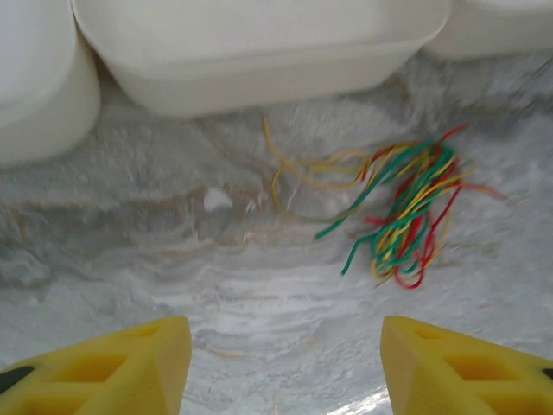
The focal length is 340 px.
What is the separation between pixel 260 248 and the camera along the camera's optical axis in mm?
258

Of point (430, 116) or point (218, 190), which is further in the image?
point (430, 116)

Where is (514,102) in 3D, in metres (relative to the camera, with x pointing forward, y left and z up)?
(0.337, -0.235, 0.106)

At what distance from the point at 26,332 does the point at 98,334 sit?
0.145ft

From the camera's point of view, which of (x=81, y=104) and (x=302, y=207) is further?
(x=302, y=207)

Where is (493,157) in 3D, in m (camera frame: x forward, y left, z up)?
(0.318, -0.202, 0.048)

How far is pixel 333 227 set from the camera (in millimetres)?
272

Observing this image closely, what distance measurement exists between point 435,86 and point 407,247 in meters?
0.165

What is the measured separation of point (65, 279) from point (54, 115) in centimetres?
10.9

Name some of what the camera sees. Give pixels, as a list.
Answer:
- cables (404, 207)

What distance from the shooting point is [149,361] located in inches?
2.67

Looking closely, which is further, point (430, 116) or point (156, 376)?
point (430, 116)

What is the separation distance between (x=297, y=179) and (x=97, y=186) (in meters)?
0.151

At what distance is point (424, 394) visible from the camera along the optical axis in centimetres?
6.7

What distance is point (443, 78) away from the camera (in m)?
0.326

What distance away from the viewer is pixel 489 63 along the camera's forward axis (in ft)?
1.121

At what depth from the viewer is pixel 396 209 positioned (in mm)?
278

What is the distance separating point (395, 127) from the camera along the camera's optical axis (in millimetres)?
304
